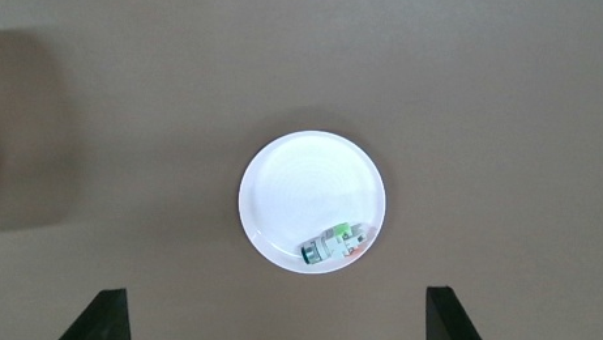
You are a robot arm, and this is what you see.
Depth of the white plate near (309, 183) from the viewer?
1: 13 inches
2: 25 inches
2
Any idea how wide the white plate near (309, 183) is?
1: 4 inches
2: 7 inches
2
